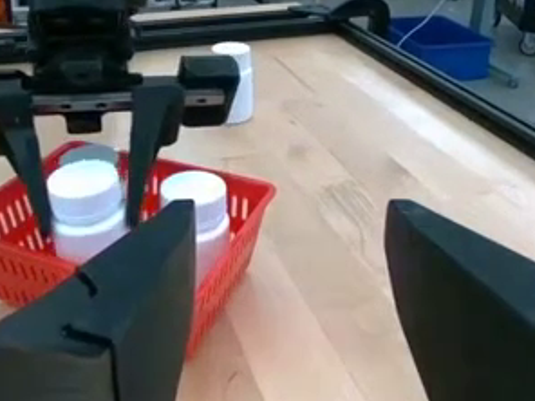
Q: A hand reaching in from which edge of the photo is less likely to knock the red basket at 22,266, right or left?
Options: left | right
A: right
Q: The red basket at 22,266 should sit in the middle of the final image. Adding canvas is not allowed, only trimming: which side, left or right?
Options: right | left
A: right
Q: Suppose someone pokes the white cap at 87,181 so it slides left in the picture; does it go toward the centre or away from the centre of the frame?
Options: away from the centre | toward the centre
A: away from the centre
